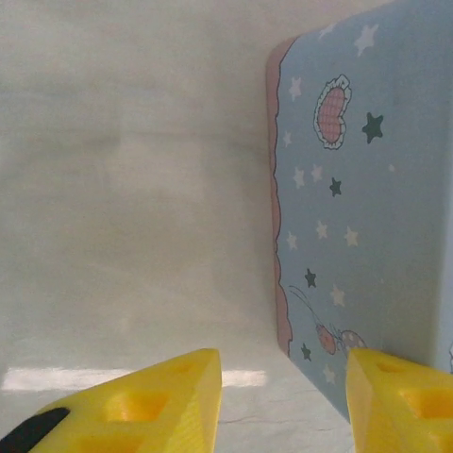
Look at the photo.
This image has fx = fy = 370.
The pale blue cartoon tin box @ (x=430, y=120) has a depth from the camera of 6.7 cm.
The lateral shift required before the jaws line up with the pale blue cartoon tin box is 2.7 cm to the right.
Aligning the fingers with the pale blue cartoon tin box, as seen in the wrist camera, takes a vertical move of 6.0 cm up.
